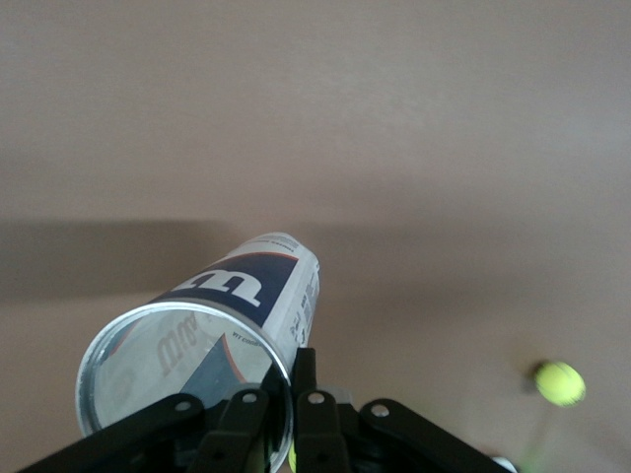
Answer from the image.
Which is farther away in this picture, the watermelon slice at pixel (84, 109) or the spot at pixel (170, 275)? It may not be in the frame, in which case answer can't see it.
can't see it
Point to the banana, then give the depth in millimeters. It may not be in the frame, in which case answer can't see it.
can't see it
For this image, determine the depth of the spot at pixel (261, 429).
101 millimeters
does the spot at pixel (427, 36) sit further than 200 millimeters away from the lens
Yes
